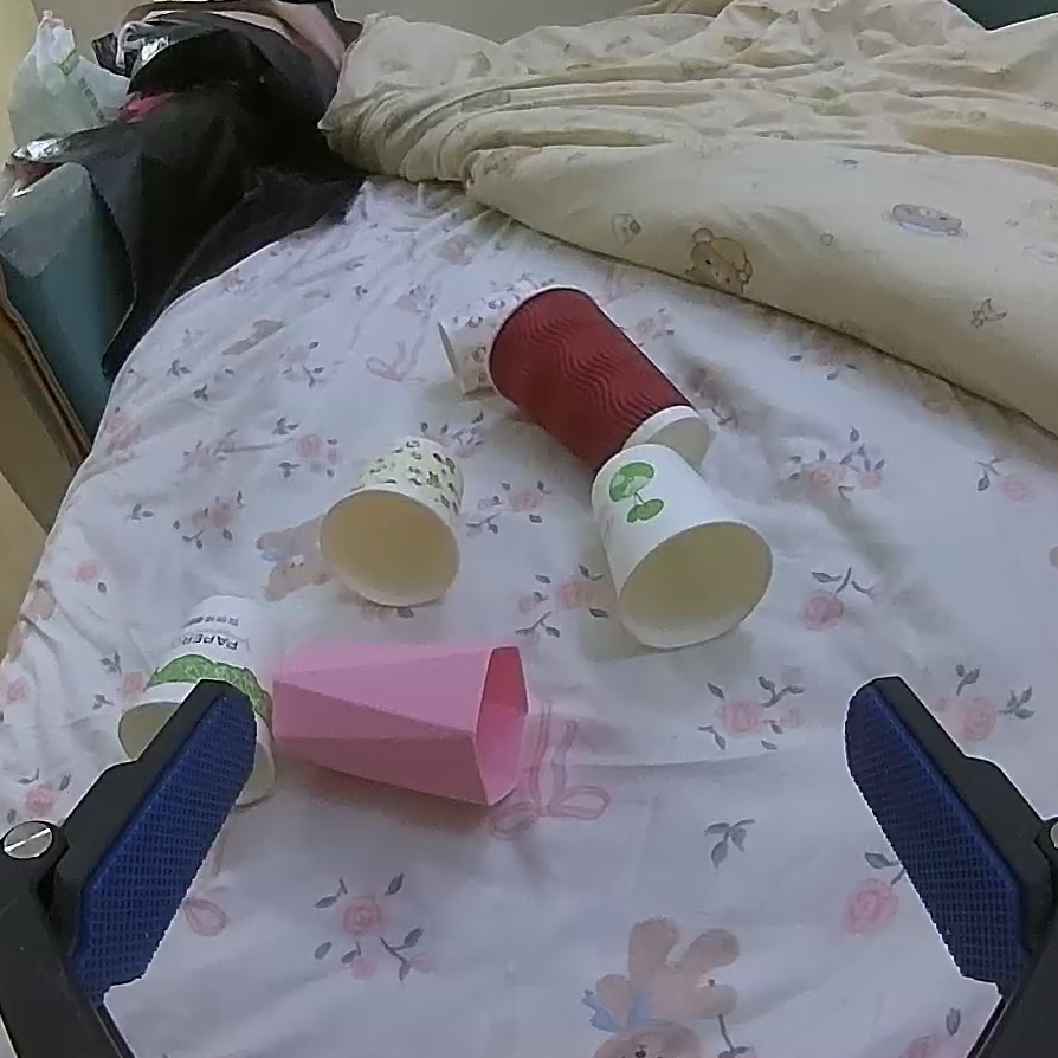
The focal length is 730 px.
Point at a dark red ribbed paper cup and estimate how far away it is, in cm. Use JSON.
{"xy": [568, 368], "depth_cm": 40.3}
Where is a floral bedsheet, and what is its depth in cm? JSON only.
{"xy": [653, 993], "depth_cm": 20.4}
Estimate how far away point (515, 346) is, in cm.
42.3
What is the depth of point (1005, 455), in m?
0.338
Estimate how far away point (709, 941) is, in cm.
21.5
